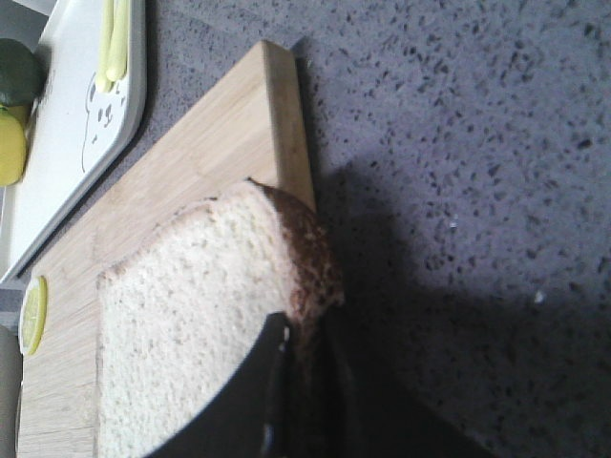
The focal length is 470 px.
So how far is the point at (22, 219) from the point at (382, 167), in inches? roughly 18.7 in
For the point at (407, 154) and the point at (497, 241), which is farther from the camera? the point at (407, 154)
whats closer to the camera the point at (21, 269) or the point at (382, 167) the point at (382, 167)
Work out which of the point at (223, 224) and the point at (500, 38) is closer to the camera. the point at (500, 38)
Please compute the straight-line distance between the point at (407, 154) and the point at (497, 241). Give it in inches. roughly 1.5 in
